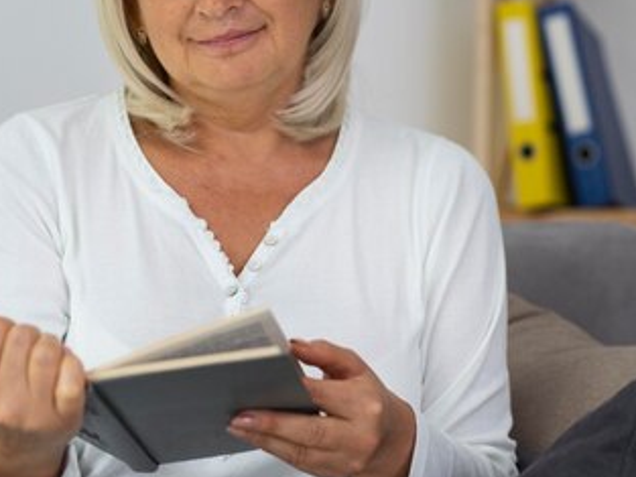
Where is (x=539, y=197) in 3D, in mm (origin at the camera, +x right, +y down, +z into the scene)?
(388, -71, 3143)

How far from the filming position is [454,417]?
160 cm

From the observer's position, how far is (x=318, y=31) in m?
1.76

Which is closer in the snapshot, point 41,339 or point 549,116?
point 41,339

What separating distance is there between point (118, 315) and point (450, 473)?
316 mm

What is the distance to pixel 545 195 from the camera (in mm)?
3143

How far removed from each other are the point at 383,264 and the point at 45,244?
307 millimetres

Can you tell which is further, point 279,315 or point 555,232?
point 555,232

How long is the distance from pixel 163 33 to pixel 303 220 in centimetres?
21

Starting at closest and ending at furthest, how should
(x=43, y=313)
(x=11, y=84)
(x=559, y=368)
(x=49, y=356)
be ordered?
(x=49, y=356)
(x=43, y=313)
(x=559, y=368)
(x=11, y=84)

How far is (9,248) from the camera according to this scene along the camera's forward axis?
1537 mm

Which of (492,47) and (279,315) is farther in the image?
(492,47)

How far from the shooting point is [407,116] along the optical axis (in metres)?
3.39

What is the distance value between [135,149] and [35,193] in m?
0.11

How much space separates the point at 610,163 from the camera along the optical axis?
10.3 feet

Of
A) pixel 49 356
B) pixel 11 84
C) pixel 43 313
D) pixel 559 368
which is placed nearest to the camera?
pixel 49 356

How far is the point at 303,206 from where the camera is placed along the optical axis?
5.39 feet

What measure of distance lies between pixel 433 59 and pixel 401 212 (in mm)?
1784

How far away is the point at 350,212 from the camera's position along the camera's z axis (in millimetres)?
1650

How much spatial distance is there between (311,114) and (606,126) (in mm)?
1519

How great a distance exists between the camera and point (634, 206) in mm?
3240

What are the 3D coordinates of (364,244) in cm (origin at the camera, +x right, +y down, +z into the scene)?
(4, 1, 164)

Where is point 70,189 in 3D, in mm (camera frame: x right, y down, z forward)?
(-221, -43, 1597)
